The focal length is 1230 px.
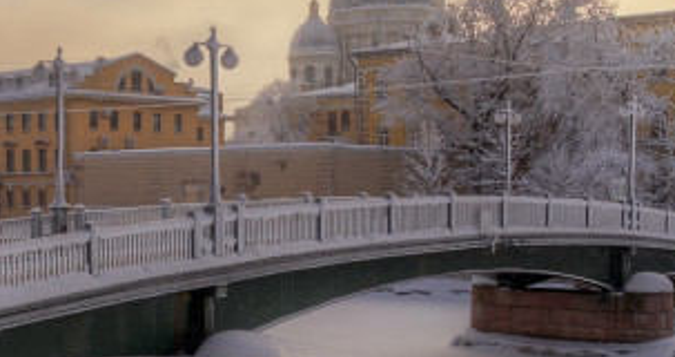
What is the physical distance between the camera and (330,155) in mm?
51220

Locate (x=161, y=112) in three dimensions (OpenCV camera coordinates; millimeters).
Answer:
(-9431, -3541, 65671)

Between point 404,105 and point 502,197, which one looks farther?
point 404,105

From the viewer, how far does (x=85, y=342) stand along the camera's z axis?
16829mm

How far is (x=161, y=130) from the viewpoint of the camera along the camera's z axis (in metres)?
65.8

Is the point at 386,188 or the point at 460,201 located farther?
the point at 386,188

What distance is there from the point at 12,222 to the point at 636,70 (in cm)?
3345

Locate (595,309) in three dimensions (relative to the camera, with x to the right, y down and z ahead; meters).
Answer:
(6.60, 3.36, 32.42)

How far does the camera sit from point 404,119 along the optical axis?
51842 mm

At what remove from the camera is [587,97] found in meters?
46.6

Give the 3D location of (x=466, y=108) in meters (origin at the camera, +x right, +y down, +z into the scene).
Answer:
(4.85, -2.65, 47.57)

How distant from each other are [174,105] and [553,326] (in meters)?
36.8

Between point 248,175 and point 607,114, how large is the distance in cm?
1510

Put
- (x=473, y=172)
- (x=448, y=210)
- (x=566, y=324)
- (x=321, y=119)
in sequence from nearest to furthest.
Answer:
(x=448, y=210), (x=566, y=324), (x=473, y=172), (x=321, y=119)

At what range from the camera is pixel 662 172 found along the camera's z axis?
5378cm

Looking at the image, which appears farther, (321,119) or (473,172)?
(321,119)

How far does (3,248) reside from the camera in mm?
15095

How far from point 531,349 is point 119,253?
688 inches

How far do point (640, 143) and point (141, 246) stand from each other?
126 ft

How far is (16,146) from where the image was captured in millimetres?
63207

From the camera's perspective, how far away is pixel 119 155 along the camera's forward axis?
185 ft

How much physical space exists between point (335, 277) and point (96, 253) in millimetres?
6292

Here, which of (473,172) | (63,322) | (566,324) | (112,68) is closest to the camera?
(63,322)
